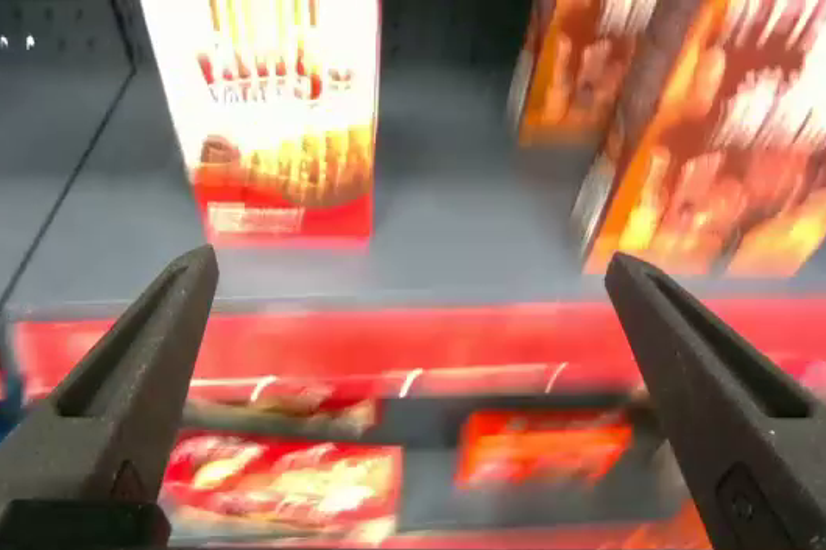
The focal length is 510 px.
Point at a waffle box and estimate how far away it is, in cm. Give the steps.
Pixel: (265, 61)
Edge pixels: (173, 120), (374, 120)
Span in pixels = 374 - 173 = 201 px
True span ~ 10.8 cm
Depth = focal length * true span / span in pixels = 510 * 10.8 / 201 = 27.4 cm
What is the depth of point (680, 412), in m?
0.092
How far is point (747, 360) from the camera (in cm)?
8.4
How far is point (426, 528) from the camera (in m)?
0.619
